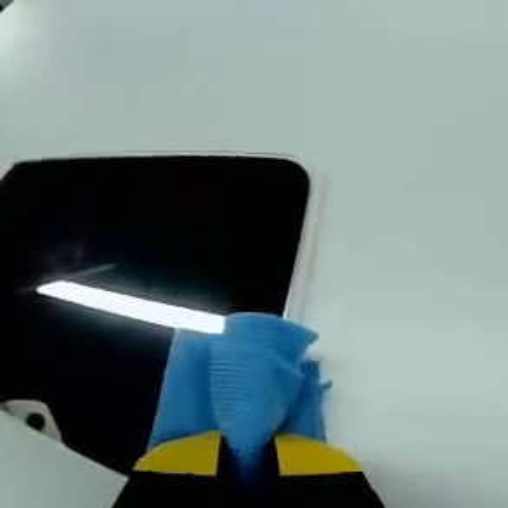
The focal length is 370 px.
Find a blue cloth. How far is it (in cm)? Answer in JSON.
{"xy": [245, 384], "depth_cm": 10.7}
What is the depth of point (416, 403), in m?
0.12
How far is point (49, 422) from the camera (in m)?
0.15
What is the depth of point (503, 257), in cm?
13.1
